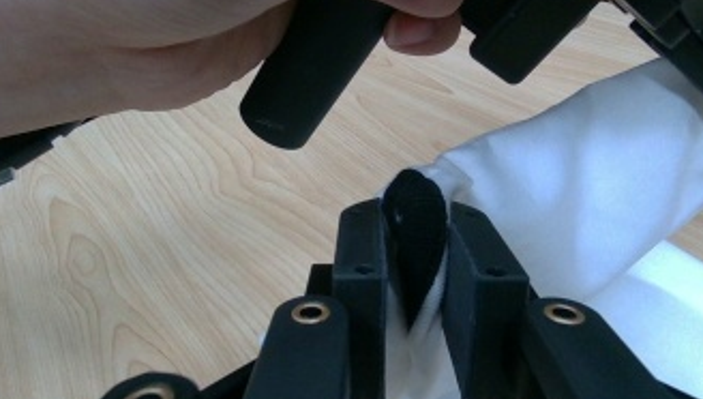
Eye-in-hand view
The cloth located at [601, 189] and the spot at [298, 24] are 91 millimeters apart.
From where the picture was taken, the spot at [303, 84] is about 131 millimeters away.
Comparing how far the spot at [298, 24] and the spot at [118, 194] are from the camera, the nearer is the spot at [298, 24].
